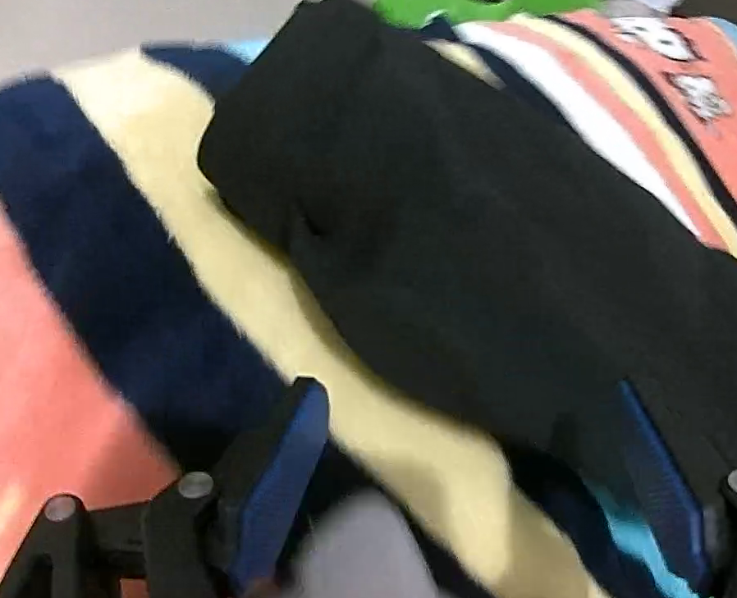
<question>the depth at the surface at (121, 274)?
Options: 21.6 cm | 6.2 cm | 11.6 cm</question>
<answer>11.6 cm</answer>
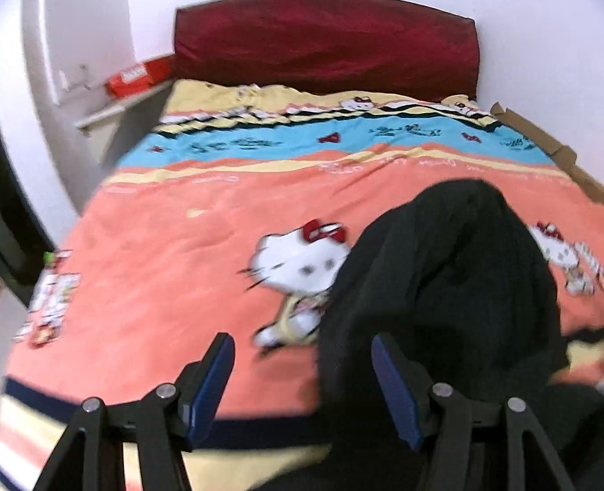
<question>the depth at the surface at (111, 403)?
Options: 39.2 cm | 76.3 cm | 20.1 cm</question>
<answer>20.1 cm</answer>
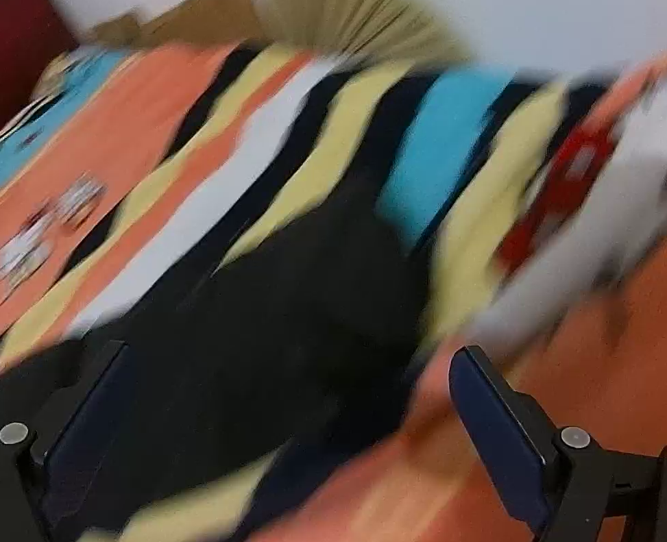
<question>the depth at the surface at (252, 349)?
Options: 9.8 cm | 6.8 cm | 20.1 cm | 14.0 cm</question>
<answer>20.1 cm</answer>
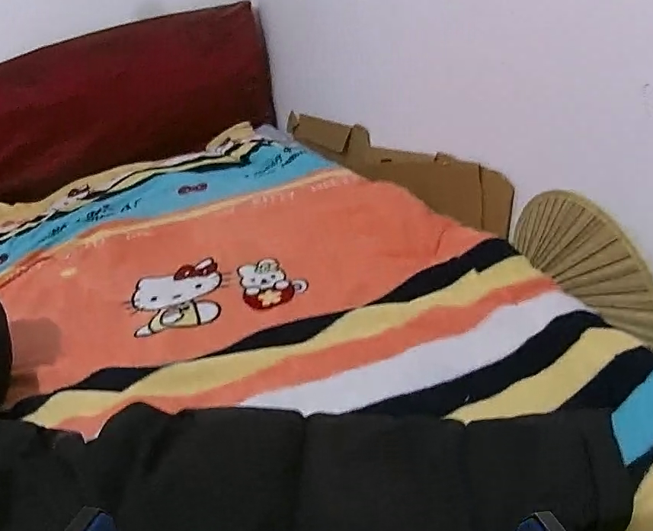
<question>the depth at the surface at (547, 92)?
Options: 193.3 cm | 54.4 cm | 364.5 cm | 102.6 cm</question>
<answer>54.4 cm</answer>
